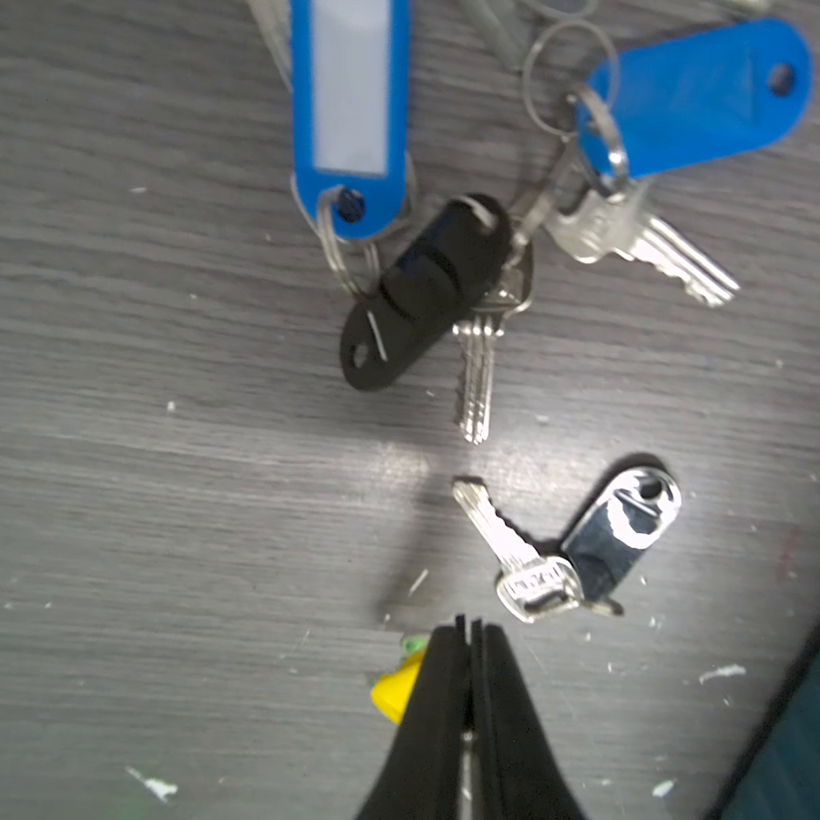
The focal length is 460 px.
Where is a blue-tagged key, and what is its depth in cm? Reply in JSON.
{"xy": [349, 35], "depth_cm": 8.5}
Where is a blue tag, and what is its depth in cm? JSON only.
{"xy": [714, 92], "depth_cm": 9.2}
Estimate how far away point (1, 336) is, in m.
0.106
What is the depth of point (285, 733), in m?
0.158
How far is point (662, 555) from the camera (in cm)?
14.0
